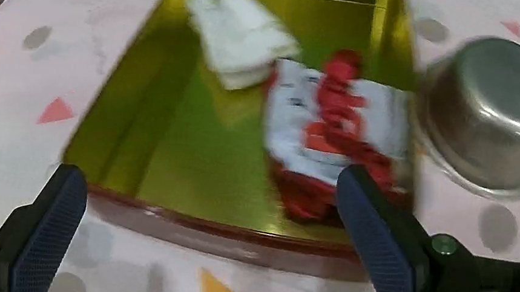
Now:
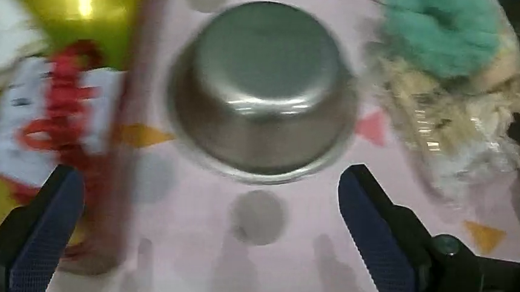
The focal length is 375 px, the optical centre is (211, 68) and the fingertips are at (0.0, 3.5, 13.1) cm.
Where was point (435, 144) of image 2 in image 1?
out of view
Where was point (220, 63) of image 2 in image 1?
[480, 88]
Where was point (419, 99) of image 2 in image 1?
out of view
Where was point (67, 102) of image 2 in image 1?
[342, 108]
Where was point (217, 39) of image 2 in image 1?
[474, 66]
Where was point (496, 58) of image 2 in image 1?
out of view
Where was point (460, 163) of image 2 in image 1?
out of view
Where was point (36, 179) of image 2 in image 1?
[329, 179]
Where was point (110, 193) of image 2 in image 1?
[414, 199]
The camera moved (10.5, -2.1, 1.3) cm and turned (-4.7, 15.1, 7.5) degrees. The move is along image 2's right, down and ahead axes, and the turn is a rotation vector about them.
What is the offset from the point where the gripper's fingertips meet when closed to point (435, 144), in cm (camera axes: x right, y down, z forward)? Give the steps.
In image 1: out of view, so can't triangulate
Estimated depth ≈ 19.2 cm
Right of the camera ≈ 13.4 cm
Down from the camera ≈ 4.5 cm
From the fingertips = (right, down, depth) − fingertips = (13.4, 4.5, 19.2) − (0.0, 3.5, 13.1) = (13.4, 1.0, 6.1) cm
Between the fingers? no
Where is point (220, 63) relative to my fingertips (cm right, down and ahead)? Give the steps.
In image 1: (480, 88)
Lens distortion: too large to triangulate
Estimated depth ≈ 20.5 cm
Right of the camera = (x − centre x) × depth ÷ focal length = (220 − 211) × 20.5 ÷ 375 = 0.5 cm
Down from the camera = (y − centre y) × depth ÷ focal length = (63 − 68) × 20.5 ÷ 375 = -0.3 cm
From the fingertips = (right, down, depth) − fingertips = (0.5, -0.3, 20.5) − (0.0, 3.5, 13.1) = (0.5, -3.8, 7.4) cm
Between the fingers? no
